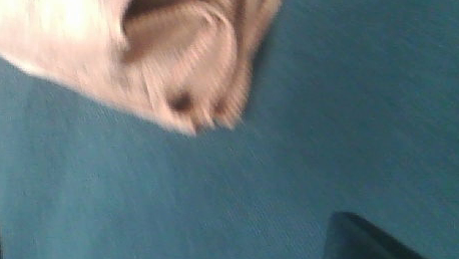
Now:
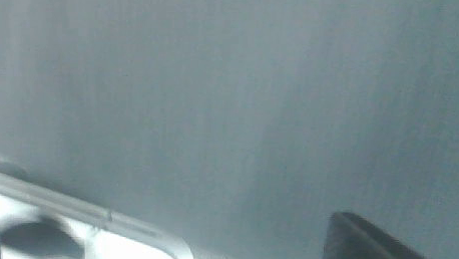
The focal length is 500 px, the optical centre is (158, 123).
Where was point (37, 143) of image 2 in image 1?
out of view
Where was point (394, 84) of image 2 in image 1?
out of view
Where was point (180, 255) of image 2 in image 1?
out of view
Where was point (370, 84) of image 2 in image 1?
out of view
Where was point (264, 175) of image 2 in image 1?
out of view
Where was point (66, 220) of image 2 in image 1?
out of view
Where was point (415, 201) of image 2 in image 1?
out of view
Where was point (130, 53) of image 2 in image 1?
out of view
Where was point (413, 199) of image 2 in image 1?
out of view
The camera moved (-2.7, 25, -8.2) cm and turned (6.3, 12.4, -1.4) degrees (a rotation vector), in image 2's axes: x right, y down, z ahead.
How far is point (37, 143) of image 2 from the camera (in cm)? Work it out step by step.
In image 1: out of view, so can't triangulate
Depth ~ 36.5 cm
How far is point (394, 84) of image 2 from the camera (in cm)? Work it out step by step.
In image 1: out of view, so can't triangulate
Depth ~ 30.6 cm
